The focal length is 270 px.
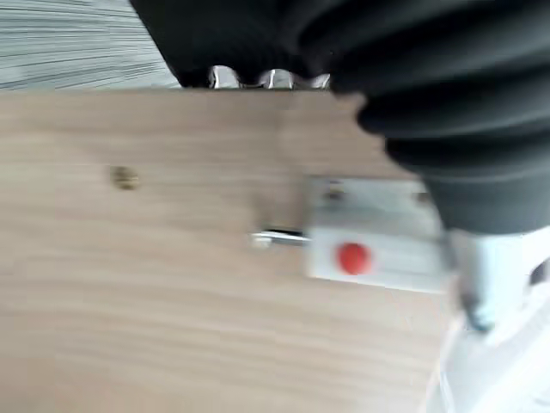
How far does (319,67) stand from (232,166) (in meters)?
0.07

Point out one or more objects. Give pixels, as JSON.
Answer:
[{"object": "small white latch", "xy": [378, 241]}]

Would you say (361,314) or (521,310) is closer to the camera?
(521,310)

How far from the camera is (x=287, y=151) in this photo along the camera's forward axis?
0.361ft

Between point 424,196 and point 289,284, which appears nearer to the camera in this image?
point 424,196

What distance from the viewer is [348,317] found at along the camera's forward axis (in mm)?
133

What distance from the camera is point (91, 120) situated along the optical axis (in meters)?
0.12

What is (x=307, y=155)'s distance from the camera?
11.0cm

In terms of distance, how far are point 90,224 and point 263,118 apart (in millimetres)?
108

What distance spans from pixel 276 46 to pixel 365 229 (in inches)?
2.71

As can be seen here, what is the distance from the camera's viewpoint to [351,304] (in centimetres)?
13.1

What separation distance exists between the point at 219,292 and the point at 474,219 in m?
0.12

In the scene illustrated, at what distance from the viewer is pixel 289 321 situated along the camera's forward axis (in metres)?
0.14

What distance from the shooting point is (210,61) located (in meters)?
0.08

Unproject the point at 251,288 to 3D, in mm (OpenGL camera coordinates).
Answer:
(-16, -35, -140)

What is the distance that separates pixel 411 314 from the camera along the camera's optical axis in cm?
12.6

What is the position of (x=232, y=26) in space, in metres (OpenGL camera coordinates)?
(-0.012, 0.050, -0.069)

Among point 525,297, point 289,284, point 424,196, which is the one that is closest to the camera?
point 525,297
